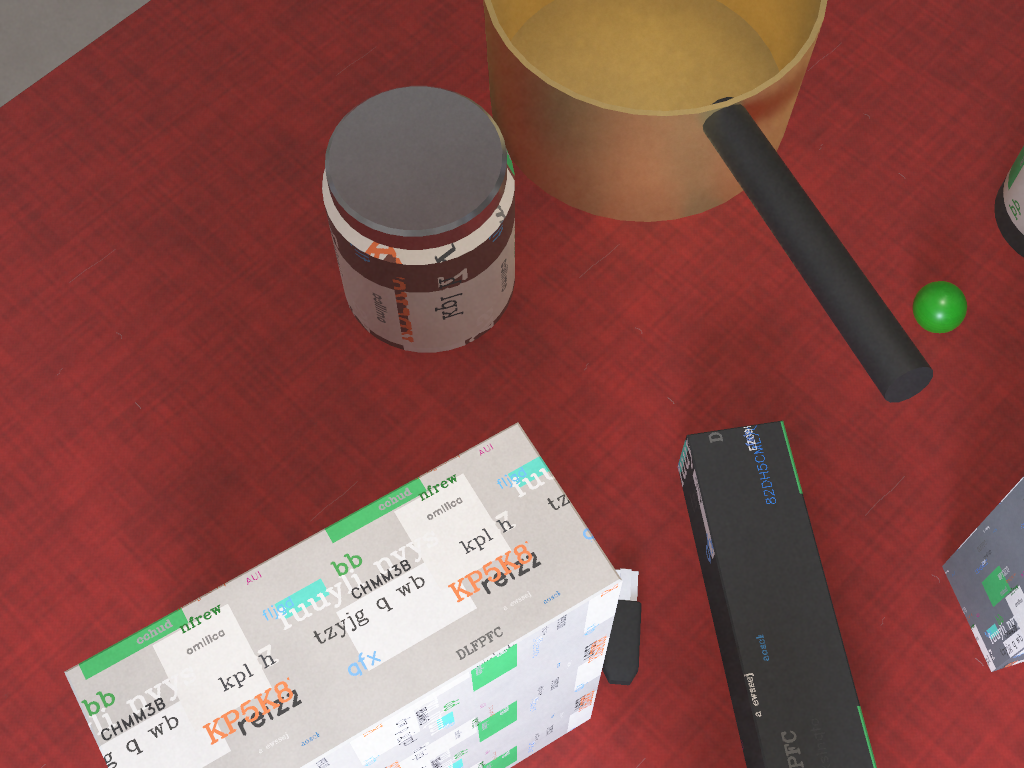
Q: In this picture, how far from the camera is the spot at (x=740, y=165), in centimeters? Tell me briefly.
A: The spot at (x=740, y=165) appears at a camera distance of 61.8 cm.
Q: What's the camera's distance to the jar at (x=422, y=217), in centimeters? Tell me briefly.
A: Measured from the camera, the jar at (x=422, y=217) is 58.8 cm away.
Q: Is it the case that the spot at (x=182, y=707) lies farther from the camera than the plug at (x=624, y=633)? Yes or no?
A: No.
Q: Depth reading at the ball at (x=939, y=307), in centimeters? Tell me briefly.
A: The depth of the ball at (x=939, y=307) is 66.8 cm.
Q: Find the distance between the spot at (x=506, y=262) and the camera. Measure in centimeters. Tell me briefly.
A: The spot at (x=506, y=262) lies at roughly 64.8 cm from the camera.
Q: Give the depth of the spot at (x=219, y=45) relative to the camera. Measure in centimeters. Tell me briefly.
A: The range from the camera to the spot at (x=219, y=45) is 76.9 cm.
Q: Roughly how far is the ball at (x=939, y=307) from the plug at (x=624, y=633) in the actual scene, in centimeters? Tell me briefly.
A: distance from the ball at (x=939, y=307) to the plug at (x=624, y=633) is roughly 22.6 cm
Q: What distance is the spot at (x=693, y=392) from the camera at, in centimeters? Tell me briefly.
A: The distance from the camera to the spot at (x=693, y=392) is 67.5 cm.
